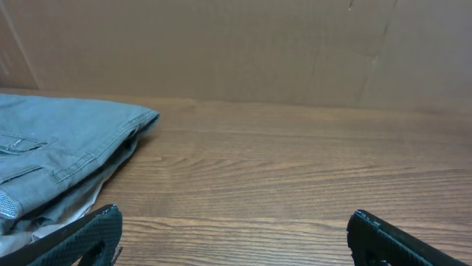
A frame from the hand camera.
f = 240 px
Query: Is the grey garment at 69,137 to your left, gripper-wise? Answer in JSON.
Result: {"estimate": true}
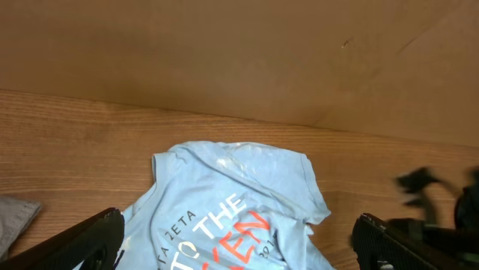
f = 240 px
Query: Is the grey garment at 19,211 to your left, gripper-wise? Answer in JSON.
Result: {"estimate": true}
